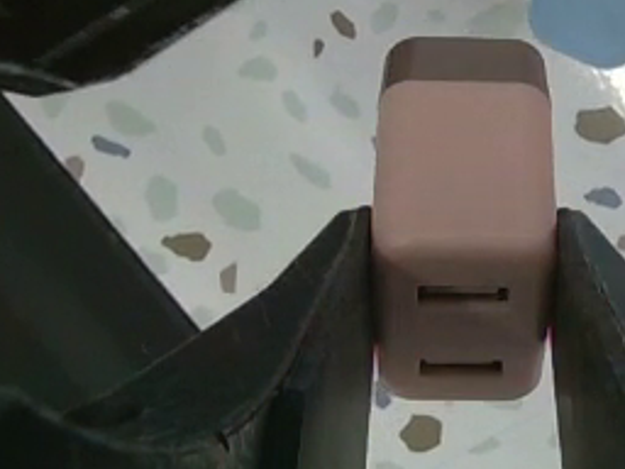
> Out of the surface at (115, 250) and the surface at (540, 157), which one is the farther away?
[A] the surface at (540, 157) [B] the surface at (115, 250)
[B] the surface at (115, 250)
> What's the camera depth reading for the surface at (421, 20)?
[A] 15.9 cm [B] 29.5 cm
[B] 29.5 cm
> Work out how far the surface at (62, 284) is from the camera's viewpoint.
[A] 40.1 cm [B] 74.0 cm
[A] 40.1 cm
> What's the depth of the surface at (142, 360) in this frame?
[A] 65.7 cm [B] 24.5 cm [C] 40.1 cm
[C] 40.1 cm
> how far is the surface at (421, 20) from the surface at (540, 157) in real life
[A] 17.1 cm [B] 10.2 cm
[A] 17.1 cm
